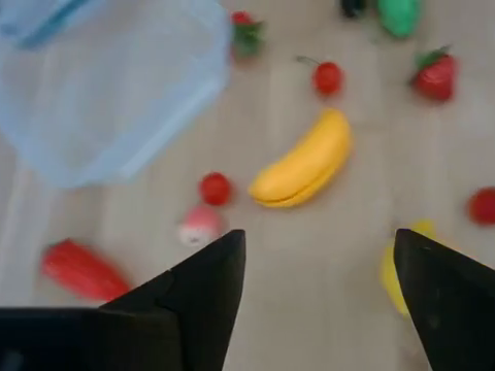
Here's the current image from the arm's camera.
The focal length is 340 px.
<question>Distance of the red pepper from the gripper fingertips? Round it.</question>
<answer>About 21 centimeters</answer>
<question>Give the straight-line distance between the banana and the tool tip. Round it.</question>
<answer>About 13 centimeters</answer>
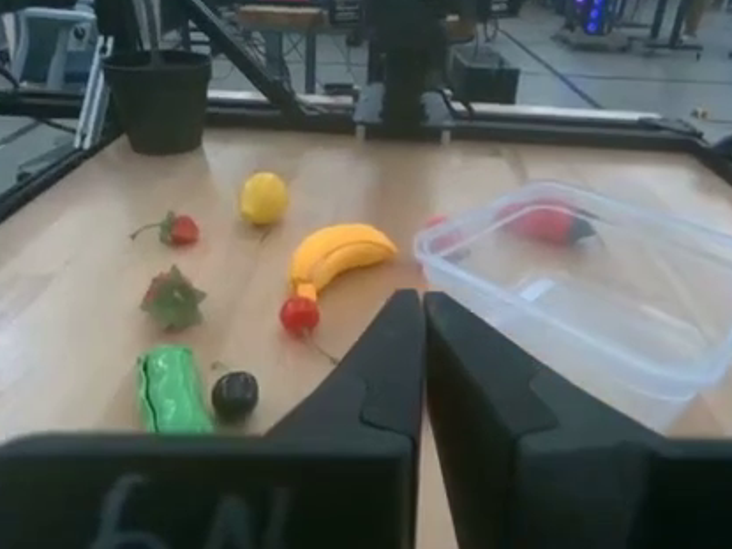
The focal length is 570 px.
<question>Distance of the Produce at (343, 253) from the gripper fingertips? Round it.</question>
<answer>About 31 centimeters</answer>
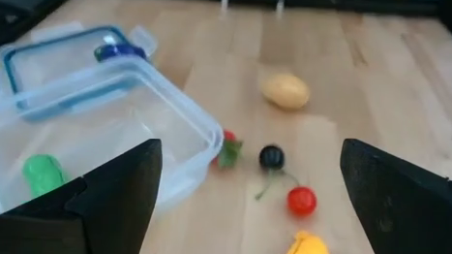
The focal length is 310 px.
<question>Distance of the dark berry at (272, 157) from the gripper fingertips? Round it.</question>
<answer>About 20 centimeters</answer>
